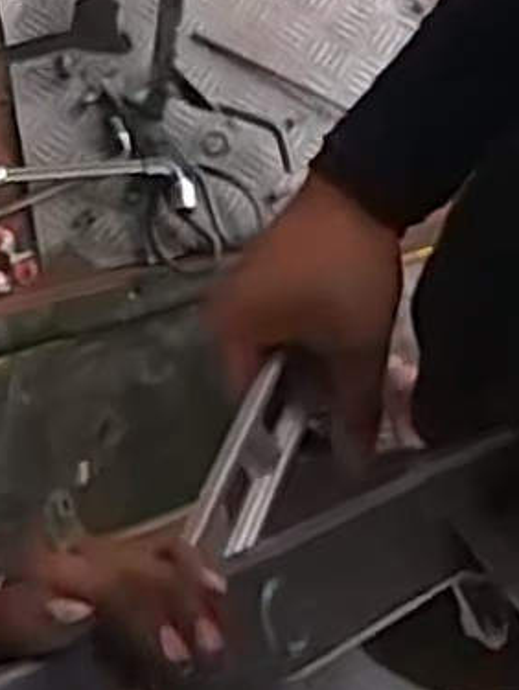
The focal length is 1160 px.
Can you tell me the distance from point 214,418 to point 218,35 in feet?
1.823

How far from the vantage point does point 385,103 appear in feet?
1.693

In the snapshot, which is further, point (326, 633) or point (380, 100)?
point (380, 100)

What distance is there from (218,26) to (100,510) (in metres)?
0.628

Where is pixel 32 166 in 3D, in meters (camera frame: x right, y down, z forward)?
(-0.206, -0.161, 1.034)

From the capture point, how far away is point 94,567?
325 millimetres

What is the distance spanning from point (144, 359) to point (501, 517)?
39.07 inches

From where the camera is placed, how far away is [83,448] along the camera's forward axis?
1.444 m

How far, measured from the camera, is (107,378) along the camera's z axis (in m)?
1.443

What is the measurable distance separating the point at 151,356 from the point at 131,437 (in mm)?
101

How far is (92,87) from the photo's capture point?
1.052 meters

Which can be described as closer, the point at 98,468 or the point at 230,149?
the point at 230,149

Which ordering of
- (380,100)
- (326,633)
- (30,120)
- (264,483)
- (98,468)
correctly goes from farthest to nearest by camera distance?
(98,468) > (30,120) > (380,100) > (264,483) > (326,633)

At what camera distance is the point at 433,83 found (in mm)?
512

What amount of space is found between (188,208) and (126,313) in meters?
0.454

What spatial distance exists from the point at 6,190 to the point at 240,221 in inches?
8.39

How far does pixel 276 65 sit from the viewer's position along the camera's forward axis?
106.0 cm

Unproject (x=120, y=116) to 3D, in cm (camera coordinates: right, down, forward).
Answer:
(-12.7, -20.9, 104.2)

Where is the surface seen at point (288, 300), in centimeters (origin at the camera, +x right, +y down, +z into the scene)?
(1.2, -1.9, 47.9)

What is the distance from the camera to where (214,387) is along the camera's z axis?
1.467 meters

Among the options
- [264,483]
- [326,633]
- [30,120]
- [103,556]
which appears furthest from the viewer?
[30,120]

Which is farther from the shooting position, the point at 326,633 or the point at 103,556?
the point at 326,633

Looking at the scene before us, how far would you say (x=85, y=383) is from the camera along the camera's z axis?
1441 millimetres
